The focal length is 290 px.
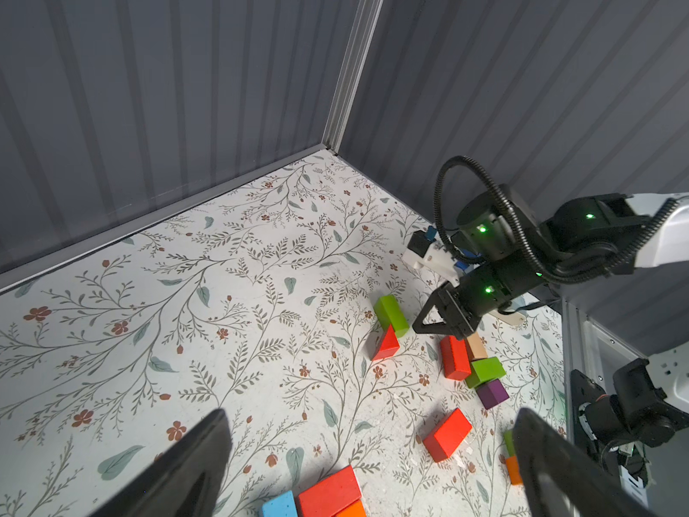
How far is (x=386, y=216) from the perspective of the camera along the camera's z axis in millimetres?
666

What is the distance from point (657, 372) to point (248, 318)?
1.916 feet

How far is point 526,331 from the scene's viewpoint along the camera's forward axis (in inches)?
22.20

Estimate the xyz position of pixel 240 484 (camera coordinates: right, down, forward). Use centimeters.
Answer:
(-10.0, 20.8, 29.5)

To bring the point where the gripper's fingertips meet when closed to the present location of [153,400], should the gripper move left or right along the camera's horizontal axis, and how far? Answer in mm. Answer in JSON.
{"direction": "left", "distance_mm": 205}

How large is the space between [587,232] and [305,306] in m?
0.365

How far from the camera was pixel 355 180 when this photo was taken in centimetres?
72.0

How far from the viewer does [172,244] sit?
0.446 metres

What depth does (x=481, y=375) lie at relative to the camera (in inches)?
16.82

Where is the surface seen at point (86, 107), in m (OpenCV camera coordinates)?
(-0.283, -0.156, 0.346)

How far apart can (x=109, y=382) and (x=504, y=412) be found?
0.515m

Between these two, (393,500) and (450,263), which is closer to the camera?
(393,500)

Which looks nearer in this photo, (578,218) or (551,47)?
(578,218)

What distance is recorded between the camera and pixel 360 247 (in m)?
0.570

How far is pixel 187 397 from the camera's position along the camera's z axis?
0.329m

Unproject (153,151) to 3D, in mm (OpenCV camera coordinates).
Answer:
(-270, -143, 440)

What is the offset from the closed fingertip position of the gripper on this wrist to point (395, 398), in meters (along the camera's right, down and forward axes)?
(0.062, 0.130, 0.300)

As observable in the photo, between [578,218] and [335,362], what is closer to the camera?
[578,218]

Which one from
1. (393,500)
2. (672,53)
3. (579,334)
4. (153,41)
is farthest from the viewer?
(579,334)

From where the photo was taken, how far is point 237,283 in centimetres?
43.6

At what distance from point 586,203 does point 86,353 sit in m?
0.563

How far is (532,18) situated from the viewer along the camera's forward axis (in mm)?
490

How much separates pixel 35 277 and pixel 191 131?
0.259 metres

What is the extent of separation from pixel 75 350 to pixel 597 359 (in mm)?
874

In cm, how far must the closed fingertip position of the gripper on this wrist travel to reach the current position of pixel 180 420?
30.1

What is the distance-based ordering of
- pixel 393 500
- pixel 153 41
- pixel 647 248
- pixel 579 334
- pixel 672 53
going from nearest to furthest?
pixel 647 248 < pixel 393 500 < pixel 153 41 < pixel 672 53 < pixel 579 334

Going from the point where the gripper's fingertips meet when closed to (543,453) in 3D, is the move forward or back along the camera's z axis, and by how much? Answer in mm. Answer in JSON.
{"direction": "back", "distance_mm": 20}
